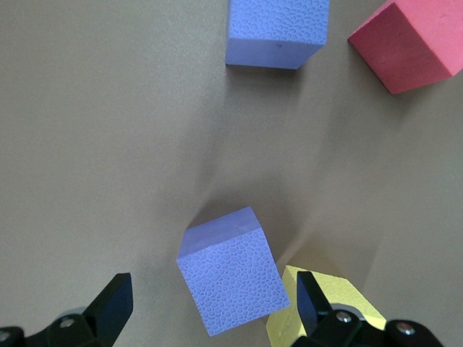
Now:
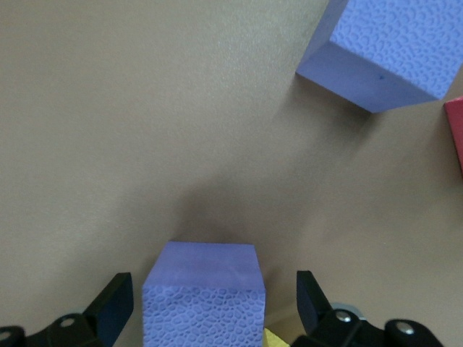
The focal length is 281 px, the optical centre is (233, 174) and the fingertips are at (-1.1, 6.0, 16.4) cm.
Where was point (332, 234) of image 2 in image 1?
[306, 173]
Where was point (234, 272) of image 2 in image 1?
[237, 227]
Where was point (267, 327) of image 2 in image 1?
[288, 264]
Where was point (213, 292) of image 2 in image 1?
[226, 244]
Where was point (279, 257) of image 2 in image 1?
[274, 206]
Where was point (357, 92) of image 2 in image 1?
[274, 60]
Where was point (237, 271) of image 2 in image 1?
[240, 225]
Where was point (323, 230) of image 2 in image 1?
[298, 172]
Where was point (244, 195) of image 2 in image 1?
[227, 171]
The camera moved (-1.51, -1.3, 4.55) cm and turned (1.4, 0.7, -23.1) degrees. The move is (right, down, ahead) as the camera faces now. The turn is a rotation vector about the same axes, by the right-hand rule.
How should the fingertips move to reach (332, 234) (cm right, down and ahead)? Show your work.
Same point in image 1: (306, 173)
Lens distortion: small
Corrected for the turn = (306, 173) rotated by (-1.4, -0.7, 23.1) degrees = (296, 208)
Parallax in x = 296 - 332 = -36 px
Pixels from centre = 296 - 233 = 63 px
Depth = (focal length * move right - pixels from centre * move ahead) / parallax = (281 * (-1.51) - 63 * 4.55) / (-36) = (-424.31 - 286.65) / (-36) = -710.96 / (-36) = 19.7 cm
Right of the camera = (x - centre x) * depth / focal length = (332 - 233) * 19.7 / 281 = 6.9 cm
Down from the camera = (y - centre y) * depth / focal length = (234 - 174) * 19.7 / 281 = 4.2 cm
From the fingertips = (right, down, depth) - fingertips = (6.9, 4.2, 19.7) - (-1.1, 6.0, 16.4) = (8.0, -1.8, 3.3) cm
Between the fingers? no
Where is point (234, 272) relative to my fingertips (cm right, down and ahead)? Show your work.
Same point in image 1: (237, 227)
Lens distortion: small
Corrected for the turn = (237, 227) rotated by (-1.4, -0.7, 23.1) degrees = (211, 231)
Parallax in y = 231 - 272 = -41 px
Pixels from centre = 231 - 174 = 57 px
Depth = (focal length * move down - pixels from centre * move ahead) / parallax = (281 * (-1.3) - 57 * 4.55) / (-41) = (-365.3 - 259.35) / (-41) = -624.65 / (-41) = 15.2 cm
Right of the camera = (x - centre x) * depth / focal length = (234 - 233) * 15.2 / 281 = 0.1 cm
Down from the camera = (y - centre y) * depth / focal length = (272 - 174) * 15.2 / 281 = 5.3 cm
From the fingertips = (right, down, depth) - fingertips = (0.1, 5.3, 15.2) - (-1.1, 6.0, 16.4) = (1.2, -0.7, -1.2) cm
Between the fingers? yes
